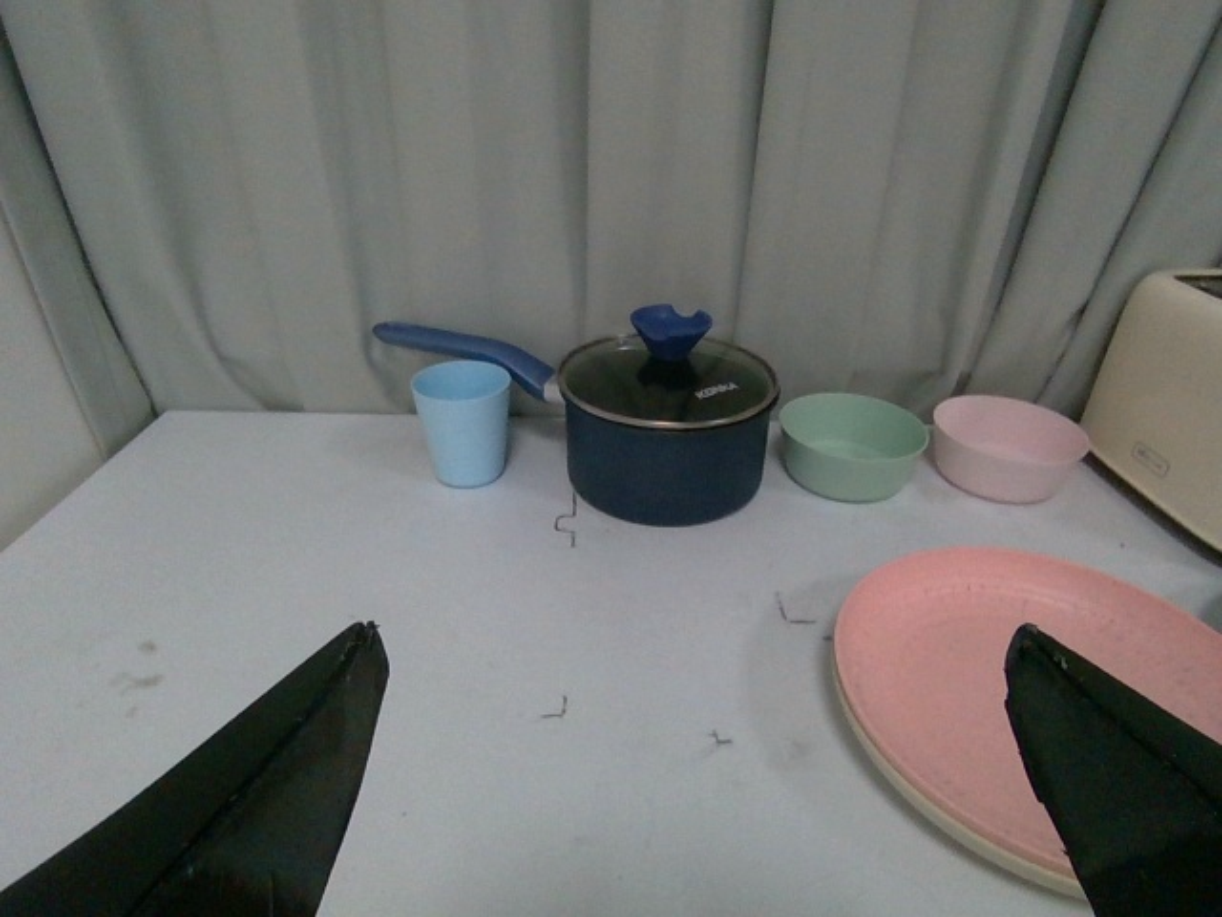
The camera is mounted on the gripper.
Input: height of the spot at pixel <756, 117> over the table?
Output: 26.7 centimeters
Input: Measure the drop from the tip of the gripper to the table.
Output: 26.1 centimeters
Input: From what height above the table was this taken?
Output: 33.2 centimeters
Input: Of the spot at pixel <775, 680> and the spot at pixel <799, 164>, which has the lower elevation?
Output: The spot at pixel <775, 680>
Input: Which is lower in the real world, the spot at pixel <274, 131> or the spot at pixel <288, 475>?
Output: The spot at pixel <288, 475>
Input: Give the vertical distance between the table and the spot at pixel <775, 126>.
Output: 26.2 centimeters
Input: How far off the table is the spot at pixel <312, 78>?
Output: 29.0 centimeters
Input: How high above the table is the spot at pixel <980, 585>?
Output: 2.2 centimeters
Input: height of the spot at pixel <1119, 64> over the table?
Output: 30.5 centimeters
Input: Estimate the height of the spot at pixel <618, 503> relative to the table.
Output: 1.5 centimeters
